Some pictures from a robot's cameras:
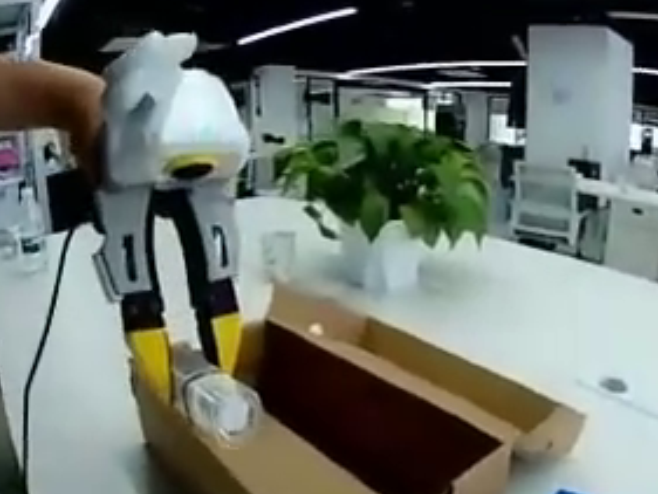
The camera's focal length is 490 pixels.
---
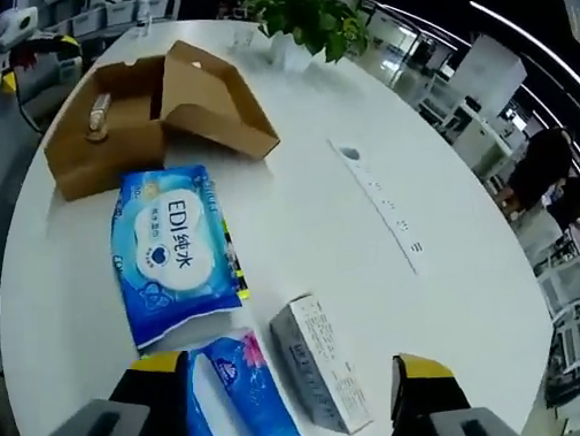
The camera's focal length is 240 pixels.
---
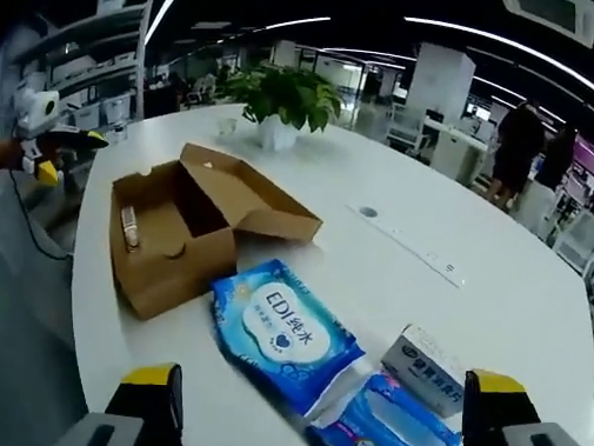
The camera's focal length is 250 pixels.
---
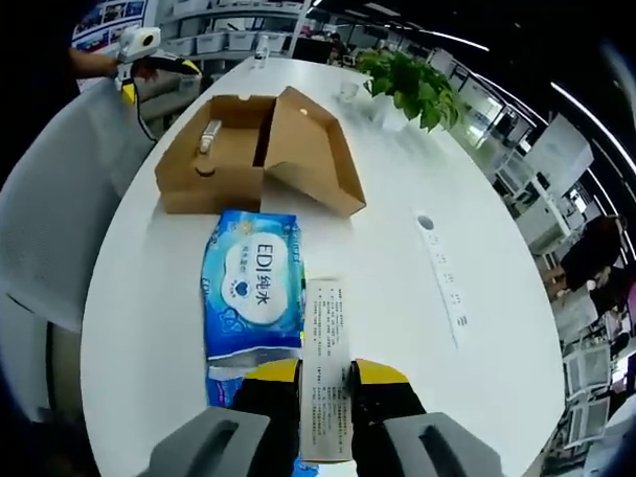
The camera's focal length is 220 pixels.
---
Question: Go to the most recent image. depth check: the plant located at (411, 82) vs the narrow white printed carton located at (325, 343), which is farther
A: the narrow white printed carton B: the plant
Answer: B

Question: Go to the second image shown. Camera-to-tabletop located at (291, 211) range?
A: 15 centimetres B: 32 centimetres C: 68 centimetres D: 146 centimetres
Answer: B

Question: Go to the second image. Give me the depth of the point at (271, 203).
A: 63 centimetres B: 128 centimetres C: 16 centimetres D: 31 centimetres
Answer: D

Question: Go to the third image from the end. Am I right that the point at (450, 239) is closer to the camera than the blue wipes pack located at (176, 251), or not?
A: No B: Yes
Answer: A

